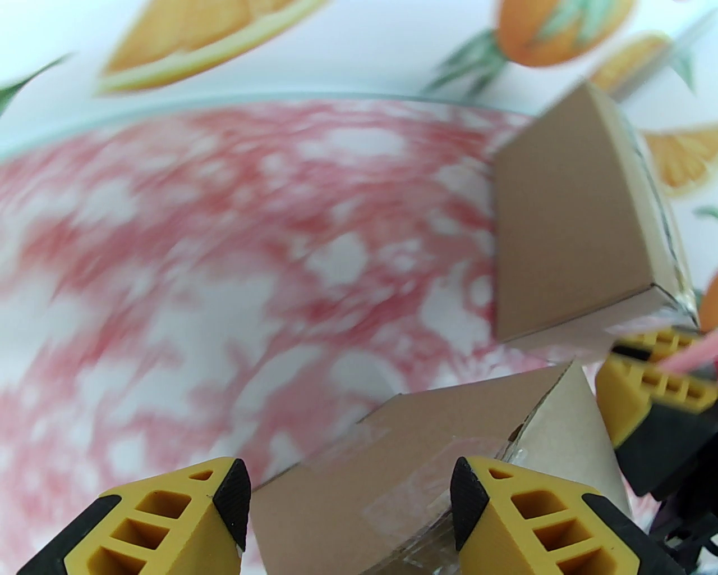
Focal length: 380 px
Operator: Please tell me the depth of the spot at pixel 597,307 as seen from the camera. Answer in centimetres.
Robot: 22.1 centimetres
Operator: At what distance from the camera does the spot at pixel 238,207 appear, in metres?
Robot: 0.278 metres
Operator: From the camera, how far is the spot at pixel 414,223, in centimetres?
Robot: 33.3 centimetres
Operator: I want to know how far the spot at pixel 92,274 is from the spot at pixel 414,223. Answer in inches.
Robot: 10.6 inches
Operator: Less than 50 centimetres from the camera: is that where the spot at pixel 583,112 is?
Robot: Yep
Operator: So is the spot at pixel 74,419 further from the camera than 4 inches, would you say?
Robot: Yep
